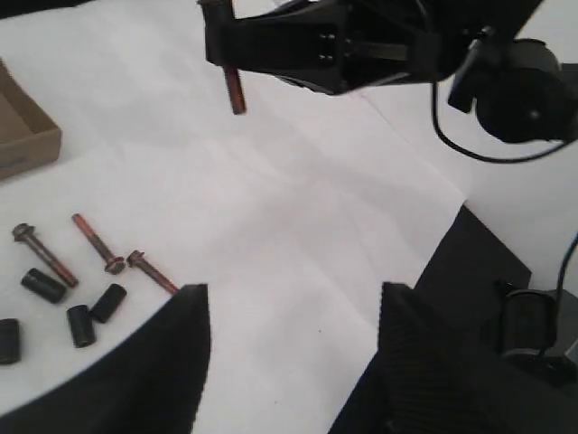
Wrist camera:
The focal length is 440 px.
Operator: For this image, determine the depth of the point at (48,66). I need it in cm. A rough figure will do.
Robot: 52 centimetres
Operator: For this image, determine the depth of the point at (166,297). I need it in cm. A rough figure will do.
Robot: 45 centimetres
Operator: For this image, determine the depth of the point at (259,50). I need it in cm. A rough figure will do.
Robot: 24 centimetres
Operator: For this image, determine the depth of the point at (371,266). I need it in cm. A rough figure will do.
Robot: 61 centimetres
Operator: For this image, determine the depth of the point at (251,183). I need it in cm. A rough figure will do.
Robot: 58 centimetres
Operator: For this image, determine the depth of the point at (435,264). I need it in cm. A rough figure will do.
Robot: 67 centimetres
